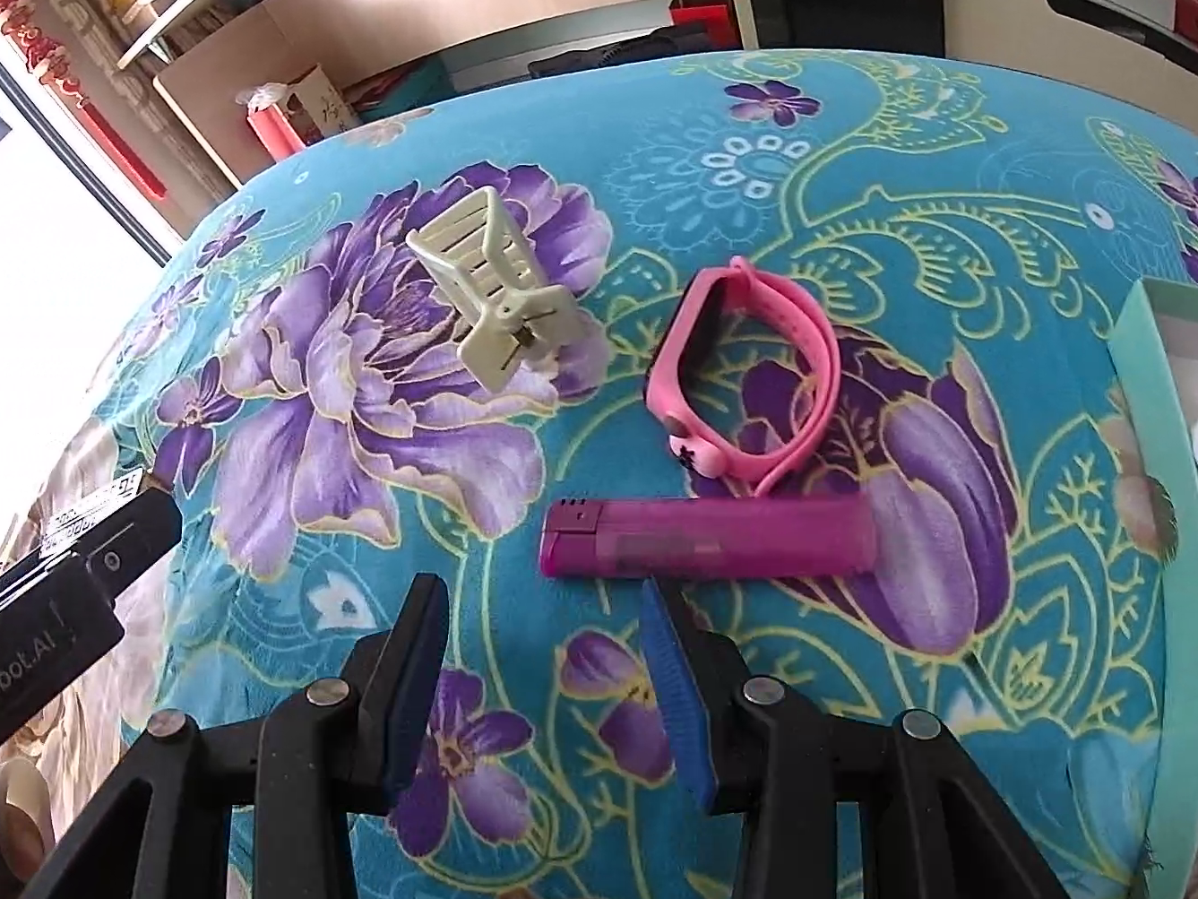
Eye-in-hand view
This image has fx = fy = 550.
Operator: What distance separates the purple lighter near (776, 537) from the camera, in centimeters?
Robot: about 11.2 centimeters
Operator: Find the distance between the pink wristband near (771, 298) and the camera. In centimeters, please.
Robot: about 13.7 centimeters
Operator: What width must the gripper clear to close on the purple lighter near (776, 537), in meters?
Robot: about 0.018 meters
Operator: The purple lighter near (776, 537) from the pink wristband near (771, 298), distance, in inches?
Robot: about 2.6 inches
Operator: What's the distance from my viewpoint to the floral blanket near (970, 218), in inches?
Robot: about 5.3 inches
